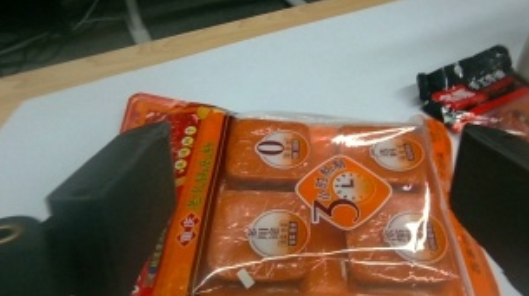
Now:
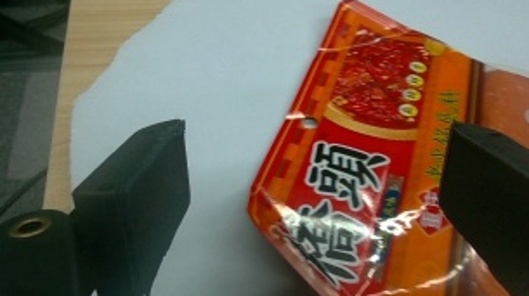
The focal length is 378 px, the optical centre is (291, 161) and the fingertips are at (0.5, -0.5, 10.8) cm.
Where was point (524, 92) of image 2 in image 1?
[256, 131]
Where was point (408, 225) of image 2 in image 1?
[172, 244]
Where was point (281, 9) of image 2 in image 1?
[94, 110]
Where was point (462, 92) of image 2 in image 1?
[216, 142]
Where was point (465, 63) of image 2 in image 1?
[221, 119]
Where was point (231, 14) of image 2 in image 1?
[52, 125]
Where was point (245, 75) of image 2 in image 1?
[63, 170]
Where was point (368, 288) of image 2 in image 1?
[143, 293]
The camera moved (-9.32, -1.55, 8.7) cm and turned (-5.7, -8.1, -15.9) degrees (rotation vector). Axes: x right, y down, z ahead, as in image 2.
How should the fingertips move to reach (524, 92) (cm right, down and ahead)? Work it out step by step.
Match in image 1: (256, 131)
Lens distortion: small
Without the rotation = (256, 131) rotated by (5.7, 8.1, 15.9) degrees = (324, 92)
Parallax in x = 324 - 524 = -200 px
Pixels from centre = 324 - 291 = 33 px
Depth = (focal length × move right - pixels from centre × move ahead) / parallax = (378 × (-9.32) - 33 × 8.7) / (-200) = (-3522.96 - 287.1) / (-200) = -3810.06 / (-200) = 19.1 cm
Right of the camera = (x - centre x) × depth / focal length = (524 - 291) × 19.1 / 378 = 11.8 cm
Down from the camera = (y - centre y) × depth / focal length = (92 - 161) × 19.1 / 378 = -3.5 cm
From the fingertips = (right, down, depth) - fingertips = (11.8, -3.5, 19.1) - (0.5, -0.5, 10.8) = (11.3, -3.0, 8.3) cm
Would the fingertips close on that exact spot? no
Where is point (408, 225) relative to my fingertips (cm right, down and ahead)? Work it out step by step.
Match in image 1: (172, 244)
Lens distortion: small
Without the rotation = (172, 244) rotated by (5.7, 8.1, 15.9) degrees = (217, 177)
Parallax in x = 217 - 408 = -191 px
Pixels from centre = 217 - 291 = -74 px
Depth = (focal length × move right - pixels from centre × move ahead) / parallax = (378 × (-9.32) - (-74) × 8.7) / (-191) = (-3522.96 - (-643.8)) / (-191) = -2879.16 / (-191) = 15.1 cm
Right of the camera = (x - centre x) × depth / focal length = (408 - 291) × 15.1 / 378 = 4.7 cm
Down from the camera = (y - centre y) × depth / focal length = (225 - 161) × 15.1 / 378 = 2.6 cm
From the fingertips = (right, down, depth) - fingertips = (4.7, 2.6, 15.1) - (0.5, -0.5, 10.8) = (4.2, 3.1, 4.3) cm
Would the fingertips close on that exact spot? no
